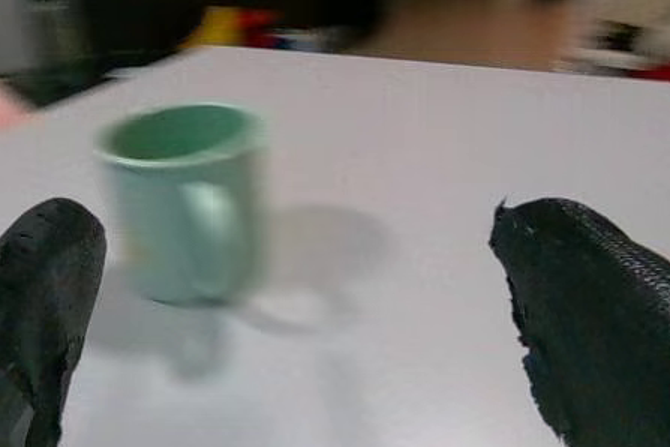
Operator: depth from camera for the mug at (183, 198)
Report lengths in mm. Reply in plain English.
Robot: The camera sees the mug at (183, 198) at a depth of 271 mm.
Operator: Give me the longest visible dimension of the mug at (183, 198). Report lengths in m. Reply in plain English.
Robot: Along its longest axis, the mug at (183, 198) measures 0.106 m.
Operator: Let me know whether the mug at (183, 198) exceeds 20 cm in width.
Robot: no
